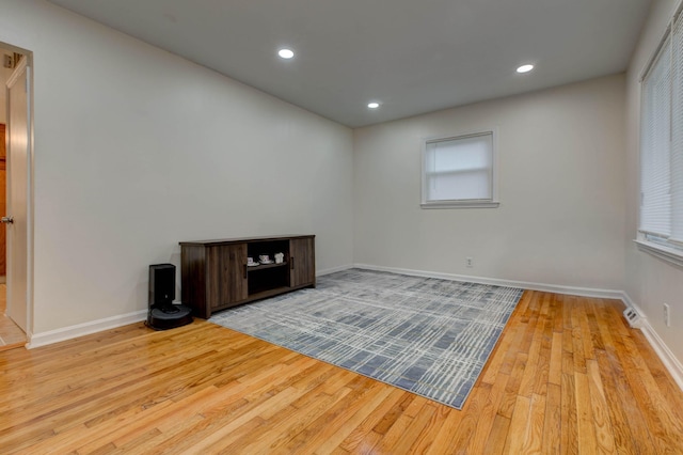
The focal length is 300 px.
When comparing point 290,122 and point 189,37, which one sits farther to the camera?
point 290,122

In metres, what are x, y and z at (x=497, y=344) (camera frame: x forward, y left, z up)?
(2.31, -1.19, -0.89)

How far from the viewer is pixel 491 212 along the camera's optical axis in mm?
4320

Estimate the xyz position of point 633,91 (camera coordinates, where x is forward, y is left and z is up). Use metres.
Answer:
(3.10, -2.97, 1.39)

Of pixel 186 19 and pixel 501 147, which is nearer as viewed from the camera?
pixel 186 19

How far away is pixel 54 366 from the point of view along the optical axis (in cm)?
198

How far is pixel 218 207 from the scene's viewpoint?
3541 millimetres

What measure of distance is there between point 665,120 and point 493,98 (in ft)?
7.53

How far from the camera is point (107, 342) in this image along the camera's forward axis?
2367 mm

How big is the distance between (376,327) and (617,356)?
1696 millimetres

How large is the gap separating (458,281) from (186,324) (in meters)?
3.61

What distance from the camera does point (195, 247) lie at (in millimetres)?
2973

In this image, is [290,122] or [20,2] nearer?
[20,2]

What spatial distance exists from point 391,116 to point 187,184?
3339 millimetres

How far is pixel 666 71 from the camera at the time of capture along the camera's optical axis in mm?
2184

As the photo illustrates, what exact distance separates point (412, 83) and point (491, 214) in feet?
6.88

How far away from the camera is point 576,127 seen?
3750mm

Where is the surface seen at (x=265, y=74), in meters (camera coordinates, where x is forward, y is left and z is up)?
(3.56, 0.89, 1.79)

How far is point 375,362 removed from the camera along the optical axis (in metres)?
2.02

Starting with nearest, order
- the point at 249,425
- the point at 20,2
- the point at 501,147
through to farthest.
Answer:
the point at 249,425 < the point at 20,2 < the point at 501,147

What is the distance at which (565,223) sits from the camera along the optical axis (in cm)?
382

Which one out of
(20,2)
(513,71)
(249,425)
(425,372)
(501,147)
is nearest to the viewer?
(249,425)

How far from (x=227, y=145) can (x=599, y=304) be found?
4.56m
